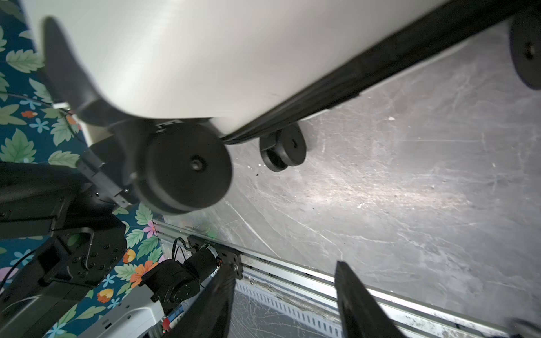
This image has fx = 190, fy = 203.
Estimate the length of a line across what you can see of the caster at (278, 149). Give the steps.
Physical size ≈ 6.5 cm
Opposite edges: (261, 155), (304, 141)
Apparent size = sqrt((304 - 261)^2 + (155 - 141)^2) = 45 px
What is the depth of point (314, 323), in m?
0.365
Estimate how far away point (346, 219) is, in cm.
27.9
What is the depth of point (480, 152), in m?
0.186
